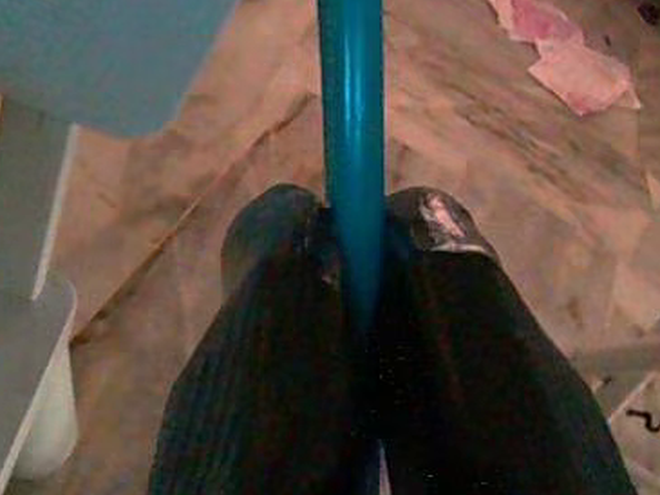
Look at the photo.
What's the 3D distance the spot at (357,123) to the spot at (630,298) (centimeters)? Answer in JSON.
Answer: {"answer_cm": 126.4}
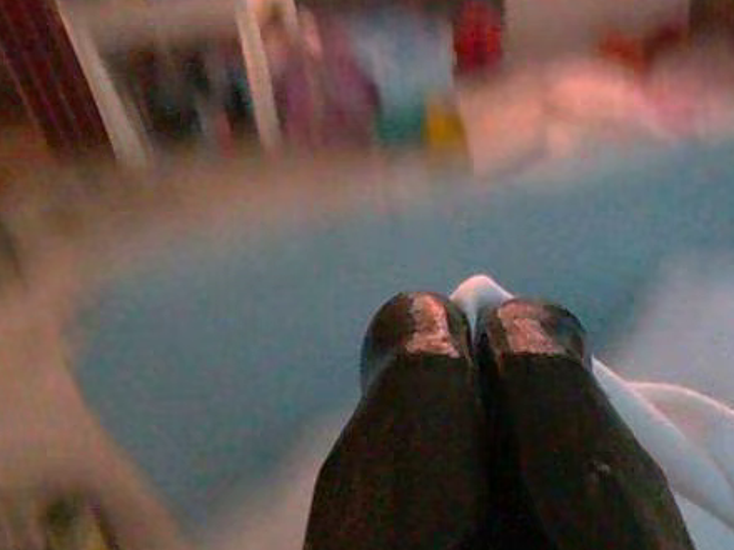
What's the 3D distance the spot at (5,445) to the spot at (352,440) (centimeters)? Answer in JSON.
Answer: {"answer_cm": 100.0}
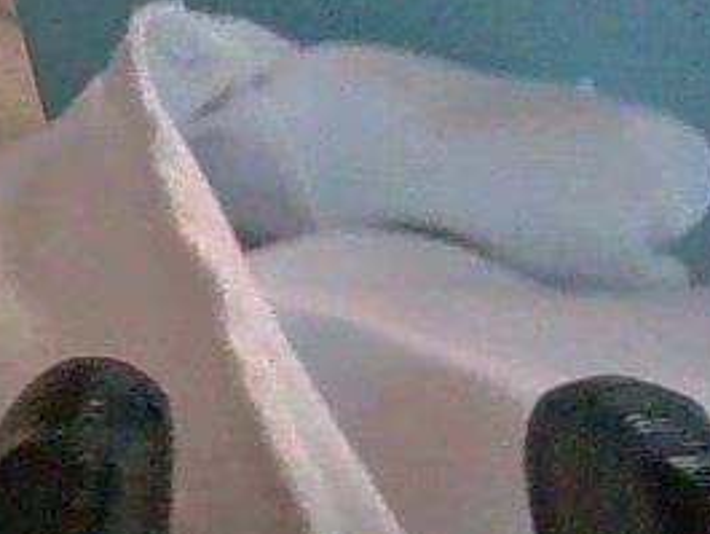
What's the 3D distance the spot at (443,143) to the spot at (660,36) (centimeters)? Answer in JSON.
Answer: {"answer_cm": 13.9}
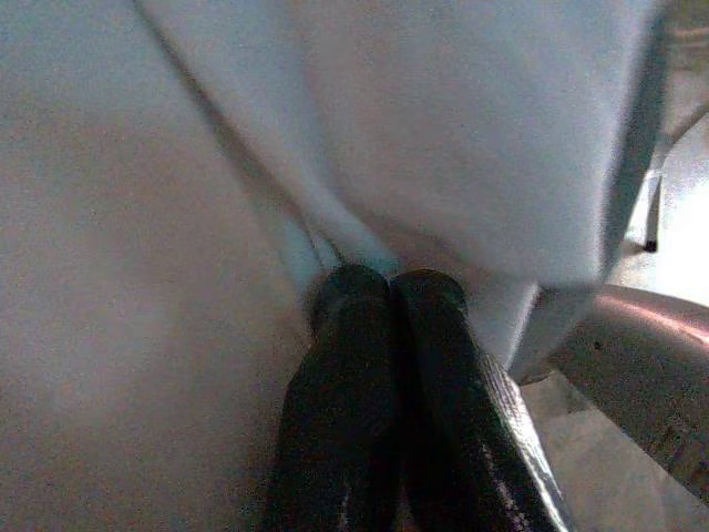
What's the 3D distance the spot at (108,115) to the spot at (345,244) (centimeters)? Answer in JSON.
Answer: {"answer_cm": 4.8}
